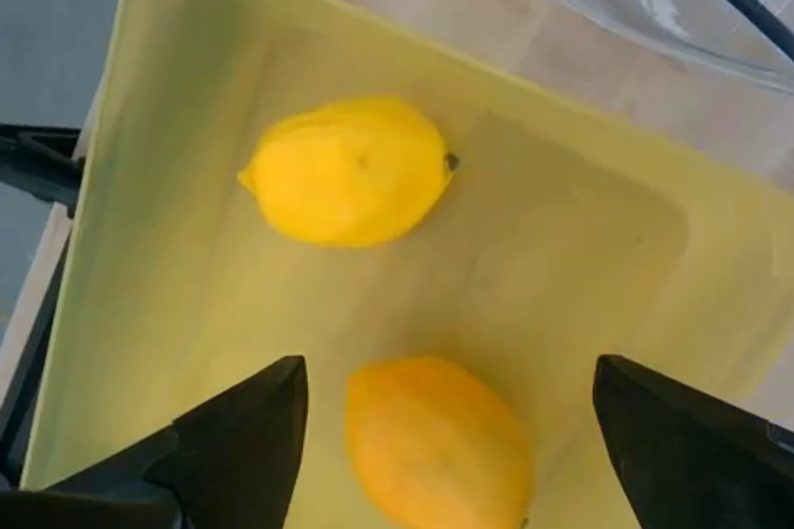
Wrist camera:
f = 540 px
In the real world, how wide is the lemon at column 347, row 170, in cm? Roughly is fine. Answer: I'd estimate 6 centimetres.
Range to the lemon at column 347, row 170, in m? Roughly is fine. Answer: Somewhere near 0.16 metres.
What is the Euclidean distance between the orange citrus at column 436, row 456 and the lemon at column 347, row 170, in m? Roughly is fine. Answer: Looks like 0.09 metres.
